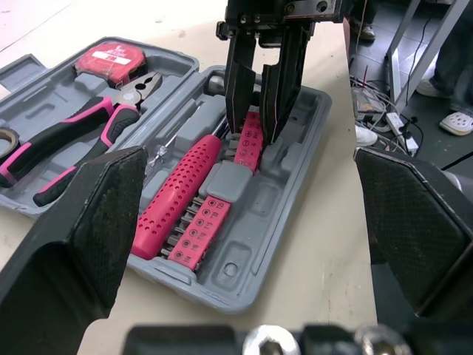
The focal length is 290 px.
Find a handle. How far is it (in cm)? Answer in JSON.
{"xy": [171, 200], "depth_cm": 17.9}
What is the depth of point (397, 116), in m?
1.212
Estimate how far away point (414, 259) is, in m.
0.068
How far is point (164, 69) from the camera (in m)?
0.290
